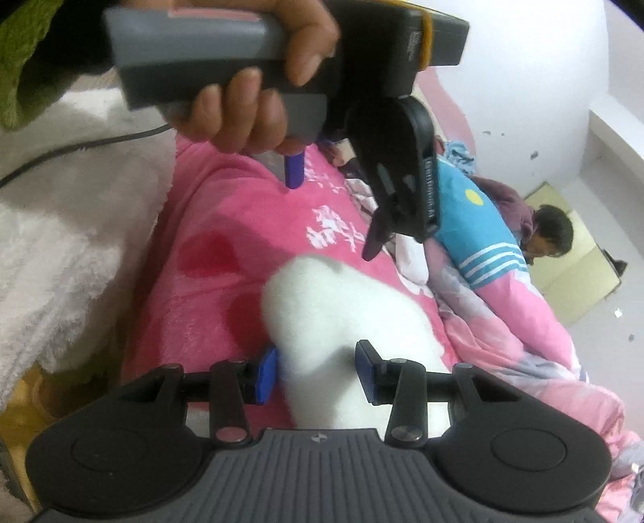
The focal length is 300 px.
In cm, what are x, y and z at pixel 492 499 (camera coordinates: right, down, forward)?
(3.0, 3.9, 3.4)

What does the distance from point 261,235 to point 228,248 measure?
29mm

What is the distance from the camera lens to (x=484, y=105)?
4.001ft

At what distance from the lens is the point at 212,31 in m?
0.073

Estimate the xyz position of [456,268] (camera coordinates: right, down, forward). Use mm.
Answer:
(323, -16, 658)

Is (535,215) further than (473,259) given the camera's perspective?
Yes

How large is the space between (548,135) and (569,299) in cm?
122.5

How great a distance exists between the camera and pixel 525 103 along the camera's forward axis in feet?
4.116

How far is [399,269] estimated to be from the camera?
55.5cm

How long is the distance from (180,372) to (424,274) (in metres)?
0.592

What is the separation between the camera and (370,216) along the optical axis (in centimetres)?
58.6

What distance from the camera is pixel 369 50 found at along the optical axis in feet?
0.351

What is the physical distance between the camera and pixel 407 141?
0.435ft

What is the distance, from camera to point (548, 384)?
1.510ft

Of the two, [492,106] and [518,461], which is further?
[492,106]

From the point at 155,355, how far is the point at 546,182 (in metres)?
2.843

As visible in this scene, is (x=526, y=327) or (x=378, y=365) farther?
(x=526, y=327)
